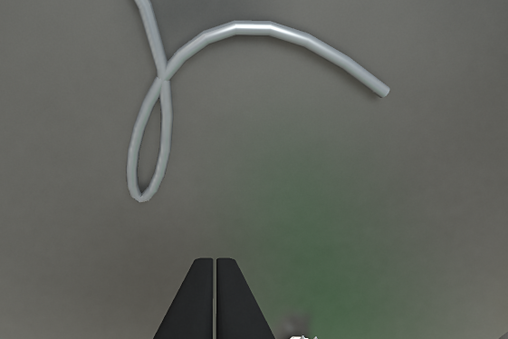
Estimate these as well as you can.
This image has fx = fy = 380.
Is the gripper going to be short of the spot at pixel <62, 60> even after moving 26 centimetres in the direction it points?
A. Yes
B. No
B. No
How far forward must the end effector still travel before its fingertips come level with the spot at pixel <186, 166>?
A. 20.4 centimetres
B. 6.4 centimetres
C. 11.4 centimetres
C. 11.4 centimetres
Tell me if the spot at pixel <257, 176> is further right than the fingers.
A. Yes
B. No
A. Yes
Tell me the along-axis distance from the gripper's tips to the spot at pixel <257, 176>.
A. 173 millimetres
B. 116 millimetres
B. 116 millimetres
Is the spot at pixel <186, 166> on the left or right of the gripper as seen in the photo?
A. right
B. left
B. left
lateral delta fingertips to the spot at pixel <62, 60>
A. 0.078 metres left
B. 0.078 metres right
A. 0.078 metres left
